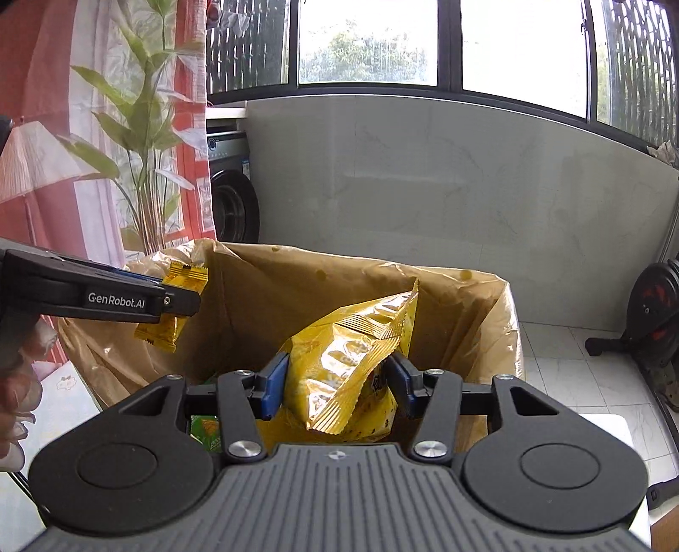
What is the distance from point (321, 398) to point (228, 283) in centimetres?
25.0

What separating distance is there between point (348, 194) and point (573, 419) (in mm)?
1373

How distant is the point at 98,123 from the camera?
0.42 metres

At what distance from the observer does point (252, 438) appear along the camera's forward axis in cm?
6.1

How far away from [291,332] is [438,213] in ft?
3.78

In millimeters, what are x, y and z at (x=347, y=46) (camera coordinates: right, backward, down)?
(49, -1184, -1085)

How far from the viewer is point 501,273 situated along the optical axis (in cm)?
134.1

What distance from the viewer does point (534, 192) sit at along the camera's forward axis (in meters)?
1.14

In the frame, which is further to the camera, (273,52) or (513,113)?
(273,52)

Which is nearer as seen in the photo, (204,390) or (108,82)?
(204,390)

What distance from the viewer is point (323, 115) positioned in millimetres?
1234

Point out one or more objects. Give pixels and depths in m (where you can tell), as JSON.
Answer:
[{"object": "large yellow chip bag", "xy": [348, 339], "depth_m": 0.124}, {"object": "washing machine", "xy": [234, 203], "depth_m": 1.268}, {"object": "green snack pack", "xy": [203, 428]}]

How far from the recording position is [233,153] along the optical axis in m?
1.22

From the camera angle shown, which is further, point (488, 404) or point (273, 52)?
point (273, 52)

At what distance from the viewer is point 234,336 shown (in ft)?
1.14

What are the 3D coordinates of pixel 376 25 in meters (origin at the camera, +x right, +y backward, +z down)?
(0.180, -1.104, -1.168)

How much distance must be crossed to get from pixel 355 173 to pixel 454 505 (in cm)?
136.8

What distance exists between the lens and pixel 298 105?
1.24 m
